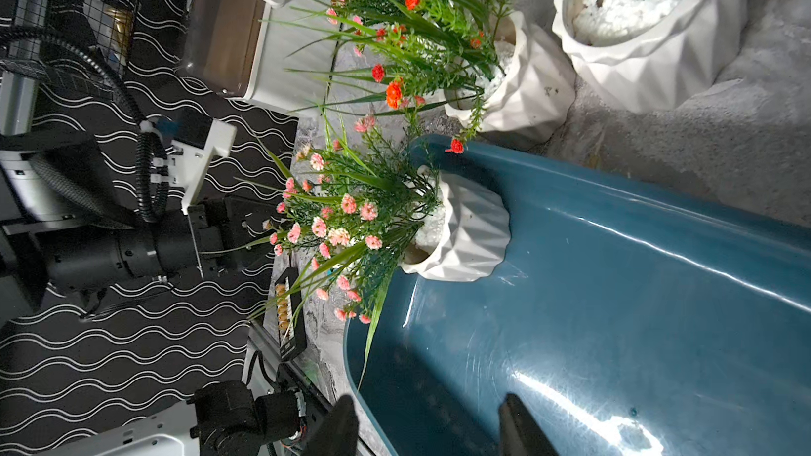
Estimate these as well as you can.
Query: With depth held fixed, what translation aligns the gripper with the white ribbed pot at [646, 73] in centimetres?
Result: 12.3cm right and 7.7cm up
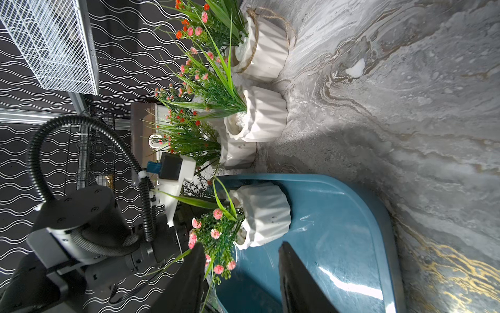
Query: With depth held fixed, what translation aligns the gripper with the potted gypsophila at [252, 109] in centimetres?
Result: 1.2cm right and 2.6cm up
